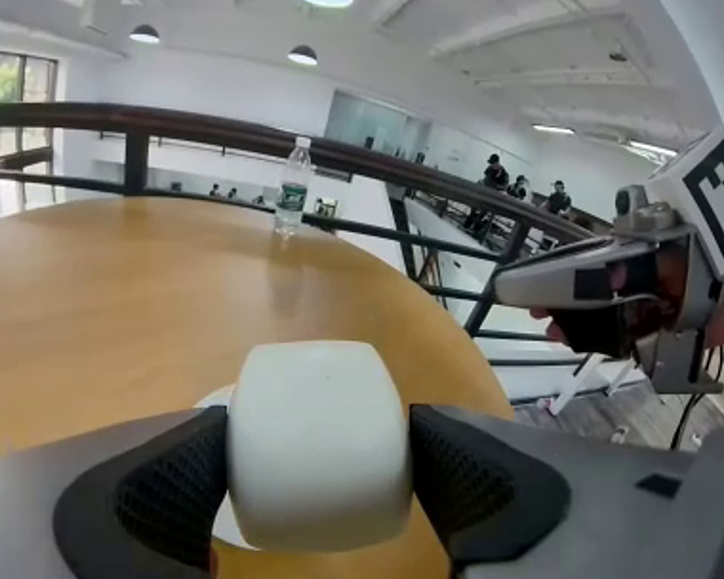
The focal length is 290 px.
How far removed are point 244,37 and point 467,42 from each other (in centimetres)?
456.6

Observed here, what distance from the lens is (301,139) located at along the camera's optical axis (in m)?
0.58

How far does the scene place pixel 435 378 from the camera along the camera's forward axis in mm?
388

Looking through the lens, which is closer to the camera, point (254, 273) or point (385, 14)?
point (254, 273)

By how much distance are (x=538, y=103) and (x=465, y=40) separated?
2877 millimetres

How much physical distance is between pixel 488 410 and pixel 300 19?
7.23m

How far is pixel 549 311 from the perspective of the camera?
19.6cm

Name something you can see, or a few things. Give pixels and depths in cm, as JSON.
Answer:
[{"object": "cup", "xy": [317, 439], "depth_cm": 7.2}, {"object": "bottle", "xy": [294, 191], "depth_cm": 60.1}]

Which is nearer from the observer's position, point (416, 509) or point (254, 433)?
point (254, 433)

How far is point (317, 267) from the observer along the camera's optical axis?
0.56 m

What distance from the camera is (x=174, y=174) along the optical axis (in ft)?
16.60

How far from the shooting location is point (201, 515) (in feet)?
0.21

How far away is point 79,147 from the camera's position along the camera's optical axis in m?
3.77

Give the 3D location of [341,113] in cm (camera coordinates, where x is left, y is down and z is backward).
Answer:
(35.7, -403.3, -585.6)

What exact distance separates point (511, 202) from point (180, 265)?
42.03 inches

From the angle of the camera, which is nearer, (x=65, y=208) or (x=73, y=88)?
(x=65, y=208)

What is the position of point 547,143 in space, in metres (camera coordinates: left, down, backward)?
(-5.308, -3.892, -6.894)

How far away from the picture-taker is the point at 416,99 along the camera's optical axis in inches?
237.01
